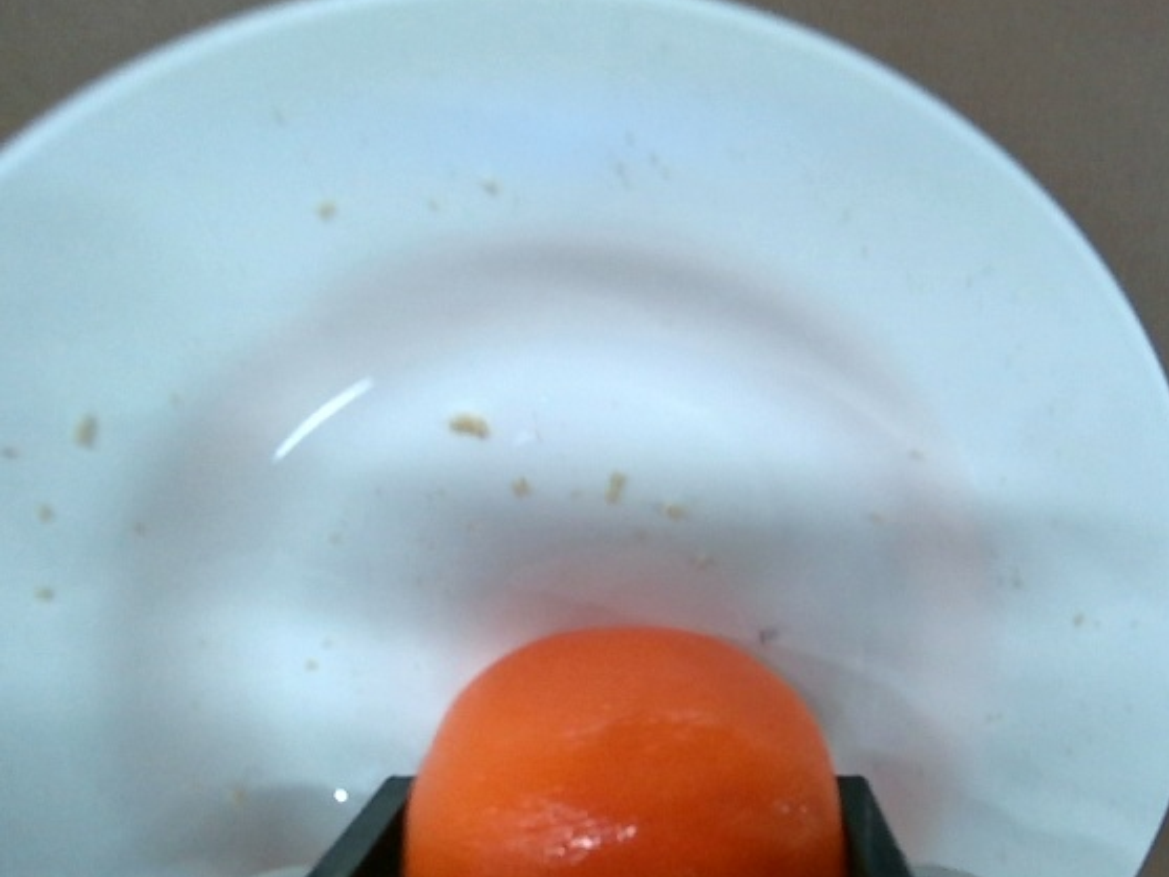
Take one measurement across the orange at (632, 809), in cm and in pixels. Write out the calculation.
True span ~ 6.8 cm
Edge pixels: (410, 809), (840, 809)
Apparent span = 840 - 410 = 430 px
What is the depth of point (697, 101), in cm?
11.8
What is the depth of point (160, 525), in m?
0.137
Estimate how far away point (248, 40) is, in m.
0.104
